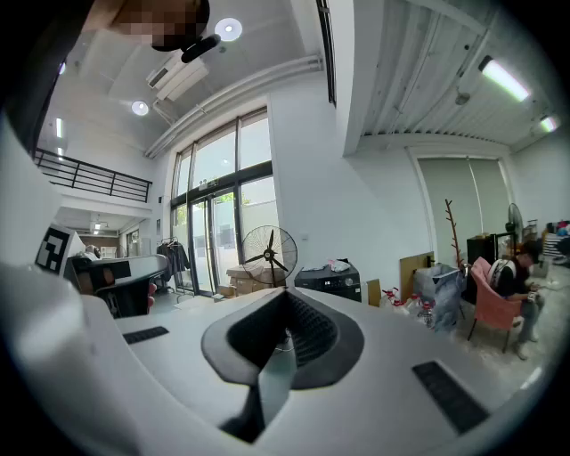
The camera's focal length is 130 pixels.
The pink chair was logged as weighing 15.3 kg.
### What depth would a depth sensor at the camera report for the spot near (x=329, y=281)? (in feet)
About 3.9 feet.

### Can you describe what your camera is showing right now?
A wide fisheye view shows a bright, high-ceilinged white room with tall glass doors, a large fan, a person in a pink chair on the right, and pale gripper parts in the foreground.

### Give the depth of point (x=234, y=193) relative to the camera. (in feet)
About 9.8 feet.

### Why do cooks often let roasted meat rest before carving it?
Resting helps the meat hold on to its juices, so less runs out when it is cut.

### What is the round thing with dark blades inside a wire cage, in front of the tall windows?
It is a fan.

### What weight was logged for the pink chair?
The pink chair's logged weight is 15.3 kg.

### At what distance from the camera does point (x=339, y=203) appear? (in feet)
About 6.7 feet.

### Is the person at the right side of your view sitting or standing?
Sitting down.

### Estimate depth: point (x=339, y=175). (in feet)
About 6.7 feet.

